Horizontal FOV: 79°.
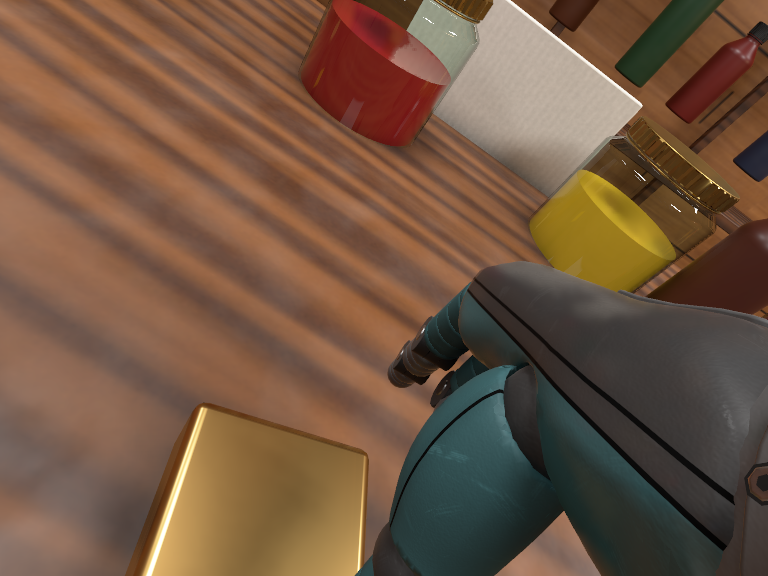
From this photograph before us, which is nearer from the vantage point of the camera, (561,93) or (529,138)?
(561,93)

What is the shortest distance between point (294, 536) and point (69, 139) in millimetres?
274

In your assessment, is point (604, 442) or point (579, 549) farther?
point (579, 549)

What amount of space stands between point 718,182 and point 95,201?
1.836 feet

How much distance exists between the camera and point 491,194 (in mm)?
609

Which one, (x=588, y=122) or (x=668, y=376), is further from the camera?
(x=588, y=122)

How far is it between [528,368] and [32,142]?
317mm

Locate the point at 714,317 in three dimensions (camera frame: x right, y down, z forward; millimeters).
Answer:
(49, 4, 70)

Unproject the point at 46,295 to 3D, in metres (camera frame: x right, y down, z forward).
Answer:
(-0.160, 0.004, 0.223)

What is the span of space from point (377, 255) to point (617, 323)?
317 millimetres

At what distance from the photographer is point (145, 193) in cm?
29.8

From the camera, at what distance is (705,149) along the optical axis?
1.897 m

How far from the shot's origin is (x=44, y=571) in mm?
162

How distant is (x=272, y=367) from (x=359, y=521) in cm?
10.4

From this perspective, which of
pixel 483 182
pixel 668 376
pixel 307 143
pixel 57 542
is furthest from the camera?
pixel 483 182

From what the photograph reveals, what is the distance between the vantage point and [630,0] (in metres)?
1.685

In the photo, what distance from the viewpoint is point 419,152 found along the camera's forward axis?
22.61 inches

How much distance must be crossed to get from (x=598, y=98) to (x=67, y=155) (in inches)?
24.44

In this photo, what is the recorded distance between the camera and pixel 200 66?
0.434 m

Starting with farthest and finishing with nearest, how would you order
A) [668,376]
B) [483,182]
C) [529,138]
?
[529,138] → [483,182] → [668,376]

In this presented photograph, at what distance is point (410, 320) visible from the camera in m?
0.355

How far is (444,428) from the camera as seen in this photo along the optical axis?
9.2cm

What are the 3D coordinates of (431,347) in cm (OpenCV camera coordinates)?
(1.7, 2.2, 17.1)
